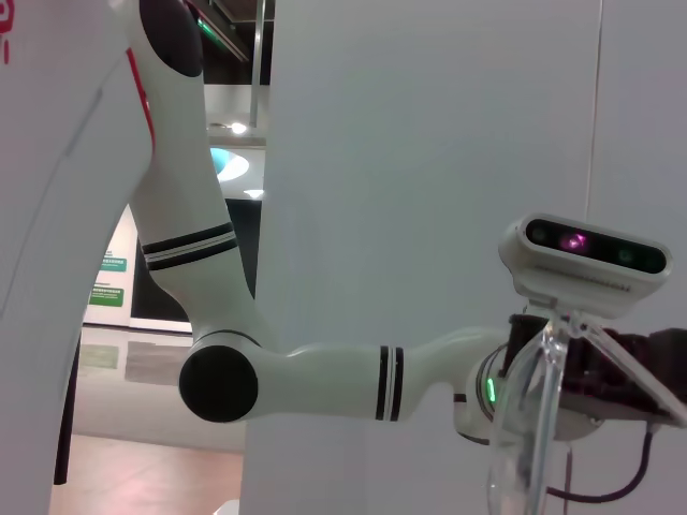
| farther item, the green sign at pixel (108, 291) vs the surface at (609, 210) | The green sign at pixel (108, 291). |
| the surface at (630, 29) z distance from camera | 31.9 in. |
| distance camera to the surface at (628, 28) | 31.9 in. |
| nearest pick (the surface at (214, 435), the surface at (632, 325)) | The surface at (632, 325). |
